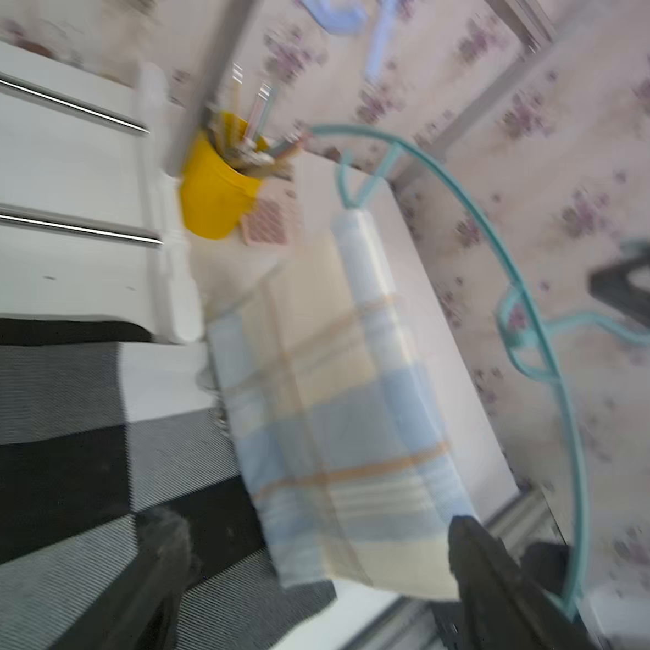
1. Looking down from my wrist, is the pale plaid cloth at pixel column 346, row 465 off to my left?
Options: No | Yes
No
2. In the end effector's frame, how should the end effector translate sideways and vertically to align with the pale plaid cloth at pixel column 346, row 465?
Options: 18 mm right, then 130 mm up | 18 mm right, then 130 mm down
18 mm right, then 130 mm down
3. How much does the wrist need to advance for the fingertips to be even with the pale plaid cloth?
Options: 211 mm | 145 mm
145 mm
